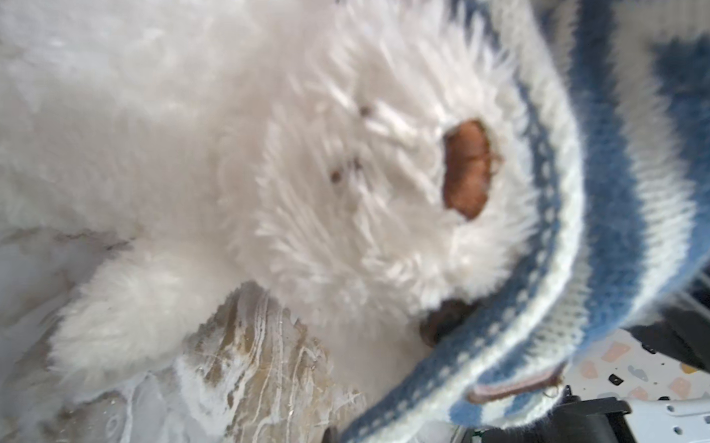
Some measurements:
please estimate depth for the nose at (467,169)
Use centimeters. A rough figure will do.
6 centimeters
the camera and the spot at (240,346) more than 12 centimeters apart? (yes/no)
Yes
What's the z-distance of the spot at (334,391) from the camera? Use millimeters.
274 millimeters
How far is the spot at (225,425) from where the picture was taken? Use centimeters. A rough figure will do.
20 centimeters
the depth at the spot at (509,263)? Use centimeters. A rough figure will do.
6 centimeters
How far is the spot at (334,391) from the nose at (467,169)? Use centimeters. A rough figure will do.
26 centimeters
